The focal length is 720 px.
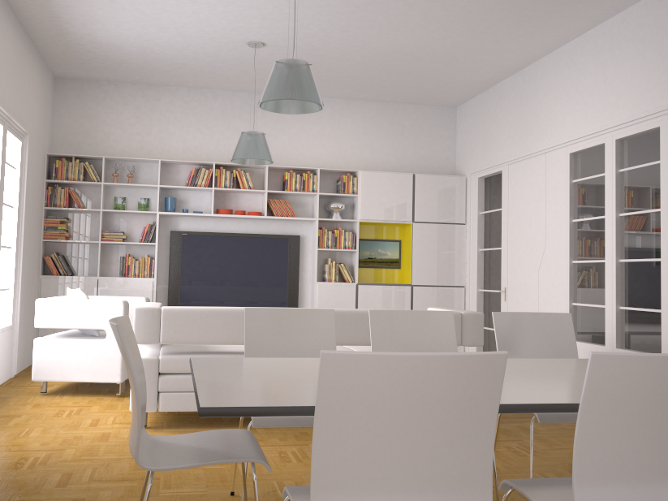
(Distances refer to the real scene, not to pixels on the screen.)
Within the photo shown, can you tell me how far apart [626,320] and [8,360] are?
579 cm

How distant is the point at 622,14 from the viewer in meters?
6.36

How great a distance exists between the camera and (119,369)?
6233 mm

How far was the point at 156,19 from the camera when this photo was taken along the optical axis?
22.2 feet

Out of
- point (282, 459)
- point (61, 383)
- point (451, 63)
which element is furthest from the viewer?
point (451, 63)

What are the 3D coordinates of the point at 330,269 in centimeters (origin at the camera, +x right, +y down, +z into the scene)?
(-4, 24, 930)

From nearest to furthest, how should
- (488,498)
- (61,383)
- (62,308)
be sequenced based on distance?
1. (488,498)
2. (62,308)
3. (61,383)

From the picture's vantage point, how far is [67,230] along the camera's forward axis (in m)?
8.76

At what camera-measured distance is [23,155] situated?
7273 mm

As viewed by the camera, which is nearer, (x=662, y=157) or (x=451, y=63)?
(x=662, y=157)

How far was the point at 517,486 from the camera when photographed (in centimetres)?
222

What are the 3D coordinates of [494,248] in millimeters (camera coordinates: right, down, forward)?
(1962, -22, 8847)

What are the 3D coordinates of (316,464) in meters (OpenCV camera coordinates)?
(-0.04, 0.52, 1.77)

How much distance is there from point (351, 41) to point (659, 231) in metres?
3.47

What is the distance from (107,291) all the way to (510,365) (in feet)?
21.1

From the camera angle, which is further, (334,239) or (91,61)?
(334,239)

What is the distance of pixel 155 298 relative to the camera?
28.7 ft

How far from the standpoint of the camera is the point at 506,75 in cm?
843

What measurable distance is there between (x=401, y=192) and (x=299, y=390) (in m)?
7.24

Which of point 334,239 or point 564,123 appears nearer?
point 564,123

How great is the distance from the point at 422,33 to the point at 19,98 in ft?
13.2

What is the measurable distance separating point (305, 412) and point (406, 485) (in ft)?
1.40

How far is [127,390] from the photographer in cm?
661
